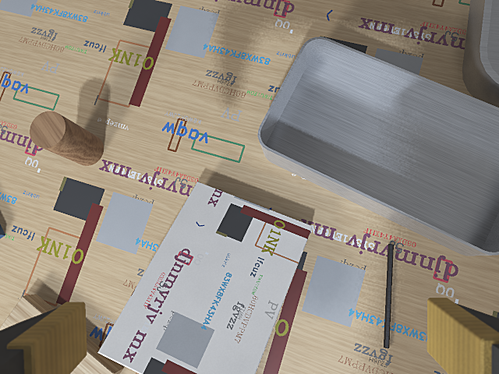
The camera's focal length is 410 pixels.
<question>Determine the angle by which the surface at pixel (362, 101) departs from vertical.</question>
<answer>90°</answer>
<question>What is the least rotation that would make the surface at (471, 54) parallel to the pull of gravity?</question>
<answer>0°</answer>
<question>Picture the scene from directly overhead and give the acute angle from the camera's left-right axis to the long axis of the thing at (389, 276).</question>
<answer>84°</answer>
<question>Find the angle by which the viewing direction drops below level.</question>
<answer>77°</answer>
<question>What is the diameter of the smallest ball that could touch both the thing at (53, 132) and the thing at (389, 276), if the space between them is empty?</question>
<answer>21.3 cm</answer>
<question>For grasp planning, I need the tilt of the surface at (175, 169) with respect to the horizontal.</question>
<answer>0°</answer>
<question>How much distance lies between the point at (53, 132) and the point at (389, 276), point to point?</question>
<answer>23.2 cm</answer>
